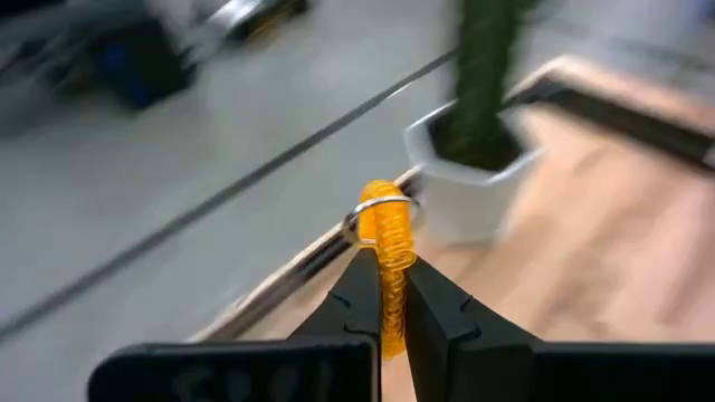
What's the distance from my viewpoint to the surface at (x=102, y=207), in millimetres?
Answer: Roughly 1783 mm.
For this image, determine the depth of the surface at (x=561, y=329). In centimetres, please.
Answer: Close to 40.8 cm.
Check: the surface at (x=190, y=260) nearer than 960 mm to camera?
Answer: Nope.
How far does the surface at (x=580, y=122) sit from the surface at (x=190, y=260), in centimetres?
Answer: My estimate is 148.7 cm.
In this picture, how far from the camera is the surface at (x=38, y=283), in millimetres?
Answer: It's roughly 1520 mm from the lens.
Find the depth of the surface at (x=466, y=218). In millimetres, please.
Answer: 415 mm, roughly.
